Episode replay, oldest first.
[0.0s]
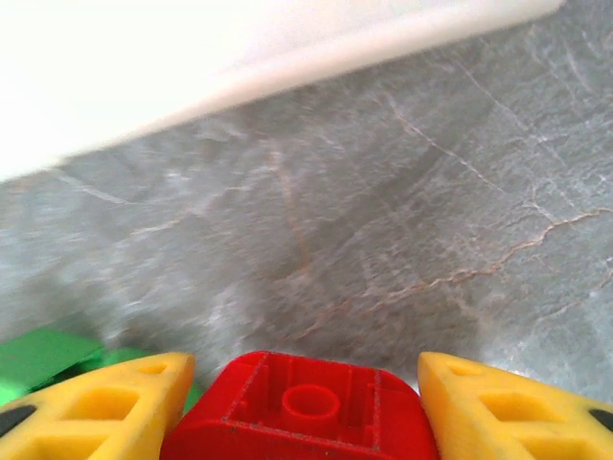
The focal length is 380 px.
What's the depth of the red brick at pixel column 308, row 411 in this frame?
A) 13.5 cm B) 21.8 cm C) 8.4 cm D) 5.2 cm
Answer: C) 8.4 cm
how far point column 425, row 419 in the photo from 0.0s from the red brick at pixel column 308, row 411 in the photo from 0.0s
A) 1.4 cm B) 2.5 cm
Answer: B) 2.5 cm
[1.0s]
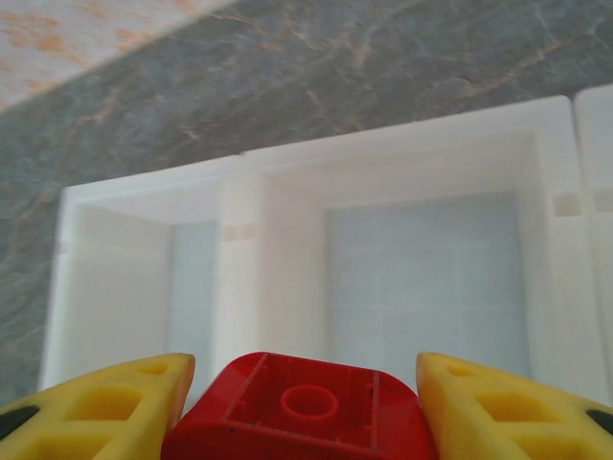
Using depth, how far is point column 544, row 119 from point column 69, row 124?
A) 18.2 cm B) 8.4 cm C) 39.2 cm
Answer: C) 39.2 cm
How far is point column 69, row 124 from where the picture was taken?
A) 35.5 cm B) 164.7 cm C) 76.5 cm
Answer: A) 35.5 cm
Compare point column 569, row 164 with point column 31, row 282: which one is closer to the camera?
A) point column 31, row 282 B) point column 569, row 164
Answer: B) point column 569, row 164
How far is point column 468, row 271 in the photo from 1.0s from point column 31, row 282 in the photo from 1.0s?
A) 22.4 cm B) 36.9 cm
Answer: B) 36.9 cm
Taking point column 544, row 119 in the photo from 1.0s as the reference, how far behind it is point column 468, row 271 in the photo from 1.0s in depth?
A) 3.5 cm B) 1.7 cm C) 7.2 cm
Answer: C) 7.2 cm
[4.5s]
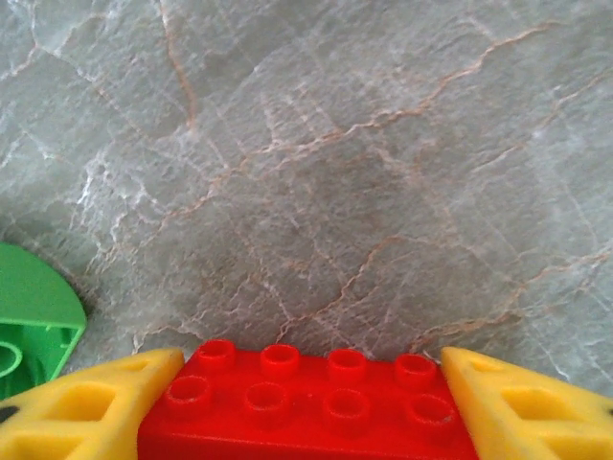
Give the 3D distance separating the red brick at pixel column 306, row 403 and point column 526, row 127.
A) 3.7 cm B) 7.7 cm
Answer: B) 7.7 cm
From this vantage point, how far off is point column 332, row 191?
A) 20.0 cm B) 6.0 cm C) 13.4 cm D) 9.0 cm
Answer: D) 9.0 cm
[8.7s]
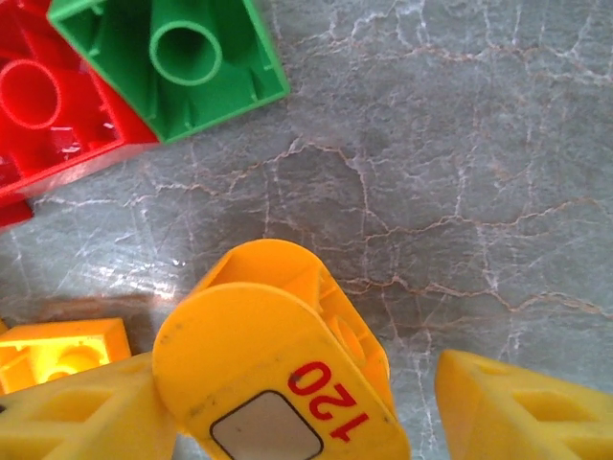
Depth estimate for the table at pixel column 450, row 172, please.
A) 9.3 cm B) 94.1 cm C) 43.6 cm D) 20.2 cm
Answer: A) 9.3 cm
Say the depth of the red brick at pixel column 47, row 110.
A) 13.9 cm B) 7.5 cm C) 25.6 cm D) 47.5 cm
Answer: B) 7.5 cm
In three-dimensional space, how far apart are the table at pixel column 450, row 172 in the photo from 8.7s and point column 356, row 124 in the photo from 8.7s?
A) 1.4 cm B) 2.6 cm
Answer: B) 2.6 cm
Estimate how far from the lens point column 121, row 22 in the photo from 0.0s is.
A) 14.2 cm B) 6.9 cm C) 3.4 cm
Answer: B) 6.9 cm
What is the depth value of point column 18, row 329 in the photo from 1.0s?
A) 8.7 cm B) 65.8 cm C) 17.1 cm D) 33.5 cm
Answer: D) 33.5 cm
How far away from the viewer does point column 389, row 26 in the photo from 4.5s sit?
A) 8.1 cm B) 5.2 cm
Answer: A) 8.1 cm
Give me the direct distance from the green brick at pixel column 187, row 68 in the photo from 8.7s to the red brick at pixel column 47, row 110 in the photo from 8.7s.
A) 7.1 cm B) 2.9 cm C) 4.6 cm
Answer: B) 2.9 cm
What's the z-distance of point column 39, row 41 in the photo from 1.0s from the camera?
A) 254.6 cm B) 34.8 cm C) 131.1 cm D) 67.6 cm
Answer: B) 34.8 cm
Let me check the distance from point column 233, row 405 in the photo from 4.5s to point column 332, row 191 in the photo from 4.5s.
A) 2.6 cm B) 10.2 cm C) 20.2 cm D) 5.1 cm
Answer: D) 5.1 cm
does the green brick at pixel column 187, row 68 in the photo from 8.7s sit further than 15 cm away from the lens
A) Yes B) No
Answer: B) No
